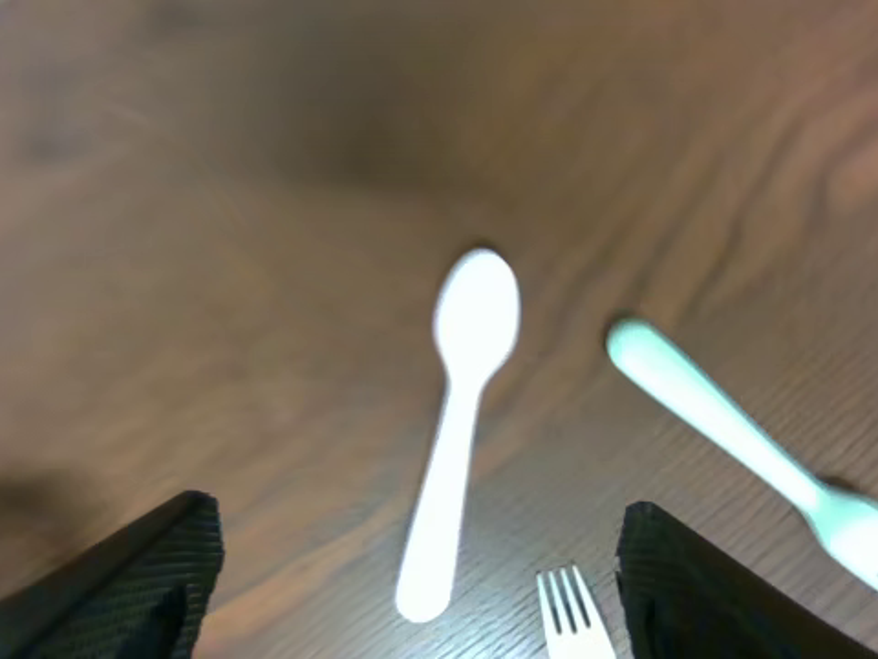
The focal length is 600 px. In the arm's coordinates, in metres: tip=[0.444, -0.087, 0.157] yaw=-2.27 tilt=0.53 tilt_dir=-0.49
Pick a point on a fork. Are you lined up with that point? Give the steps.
Fork: at (866, 539)
Going straight down, the gripper lands at: (462, 440)
Gap right in the picture ≈ 0.160 m
Gap up in the picture ≈ -0.037 m
Picture right, in the arm's axes = (cos(yaw), sin(yaw)) = (cos(-2.27), sin(-2.27)) = (-0.644, -0.765)
Picture up, in the arm's axes = (-sin(yaw), cos(yaw)) = (0.765, -0.644)
Move = gap right × picture right + gap up × picture up = 0.160 × (-0.644, -0.765) + (-0.037) × (0.765, -0.644) = (-0.131, -0.099) m
Goal = tip + move = (0.444, -0.087) + (-0.131, -0.099) = (0.313, -0.186) m
Length of the move = √((-0.131)² + (-0.099)²) = 0.164 m
Lined up (within 0.02 m)? 0.164 ≥ 0.02, so no
